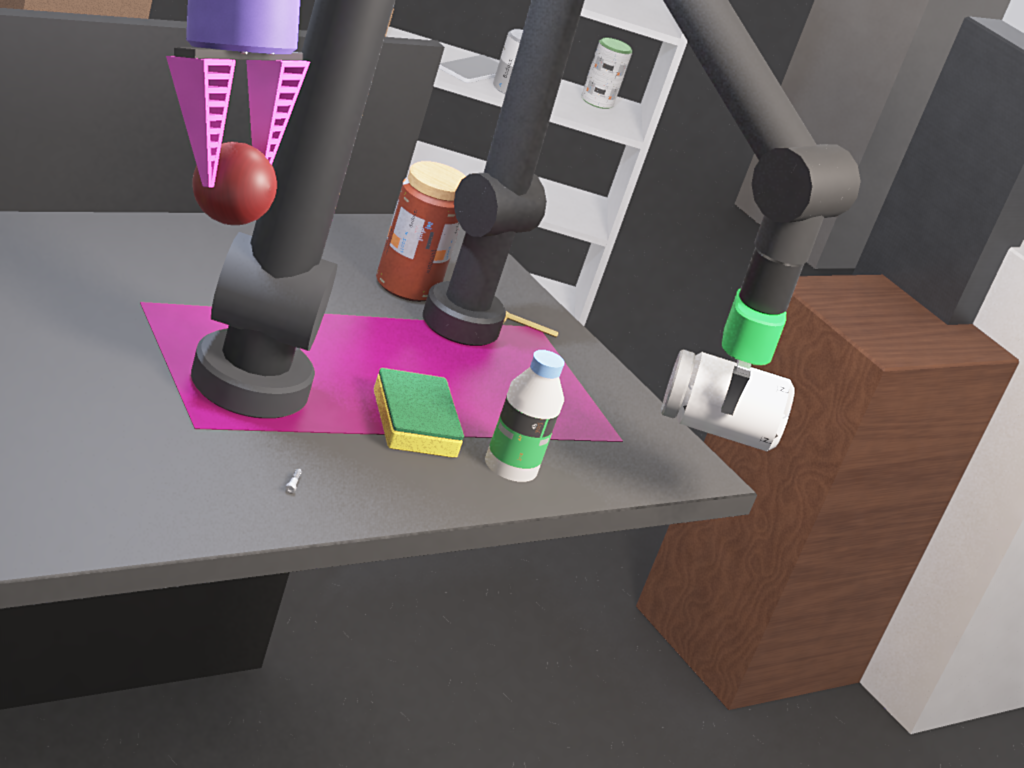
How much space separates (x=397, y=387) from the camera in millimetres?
1793

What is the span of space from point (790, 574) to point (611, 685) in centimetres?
36.0

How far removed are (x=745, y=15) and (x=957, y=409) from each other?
4233 millimetres

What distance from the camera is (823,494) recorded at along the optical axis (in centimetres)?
286.3

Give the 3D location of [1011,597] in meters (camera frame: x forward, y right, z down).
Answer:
(3.077, 0.847, 0.362)

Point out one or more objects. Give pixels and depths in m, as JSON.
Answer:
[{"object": "ball", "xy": [237, 186], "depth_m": 1.215}, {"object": "jar", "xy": [707, 395], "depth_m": 1.711}]

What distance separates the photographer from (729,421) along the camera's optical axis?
1716 mm

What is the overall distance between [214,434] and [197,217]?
1.461 feet

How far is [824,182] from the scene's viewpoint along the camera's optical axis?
5.270 feet

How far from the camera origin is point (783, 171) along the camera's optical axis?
1.614 meters

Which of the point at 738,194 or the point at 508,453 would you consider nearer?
the point at 508,453

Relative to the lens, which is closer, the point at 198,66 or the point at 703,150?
the point at 198,66

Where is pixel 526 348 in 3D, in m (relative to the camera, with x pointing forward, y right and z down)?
(2.007, 0.016, -0.039)

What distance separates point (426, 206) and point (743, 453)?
1.188 meters

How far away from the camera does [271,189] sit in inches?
48.53

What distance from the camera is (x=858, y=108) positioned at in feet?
15.536

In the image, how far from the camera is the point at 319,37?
1586mm
